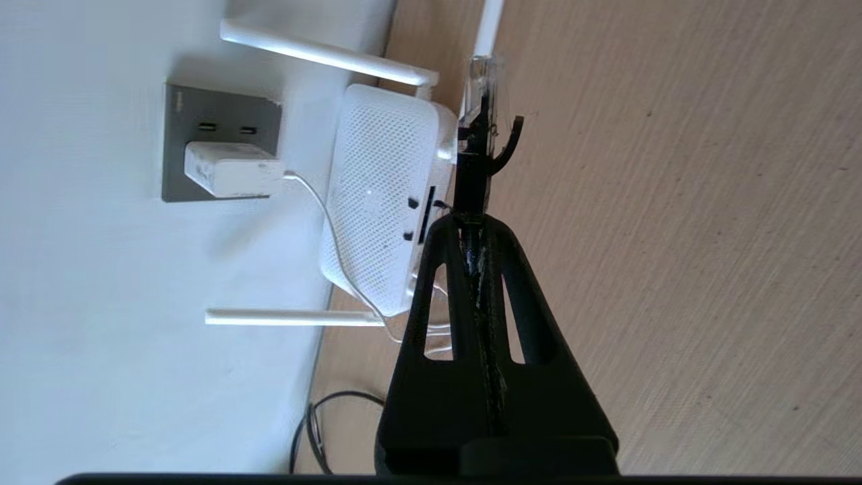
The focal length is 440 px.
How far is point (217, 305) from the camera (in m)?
0.414
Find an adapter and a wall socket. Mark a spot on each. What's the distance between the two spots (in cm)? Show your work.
Adapter: pixel (231, 170), depth ≈ 30.7 cm
Wall socket: pixel (203, 121), depth ≈ 31.9 cm
Difference in the image plane ≈ 4.7 cm
Depth difference = 31.9 - 30.7 = 1.2 cm
Straight-line distance = √(difference in the image plane² + depth difference²) = √(4.7² + 1.2²) = 4.9 cm
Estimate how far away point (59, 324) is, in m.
0.324
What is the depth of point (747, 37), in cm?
24.9
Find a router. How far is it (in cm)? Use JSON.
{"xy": [380, 195], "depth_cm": 39.3}
